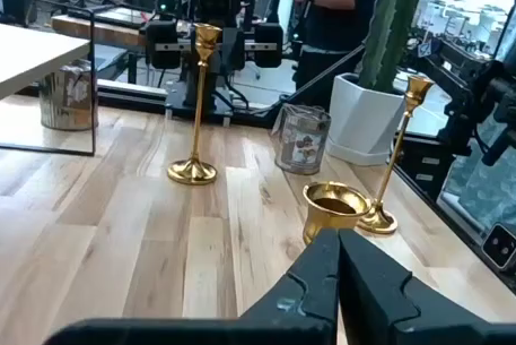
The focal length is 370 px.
From the end effector fingertips to the brass candle stick holder seen at (192, 172) it is forty-three centimetres.
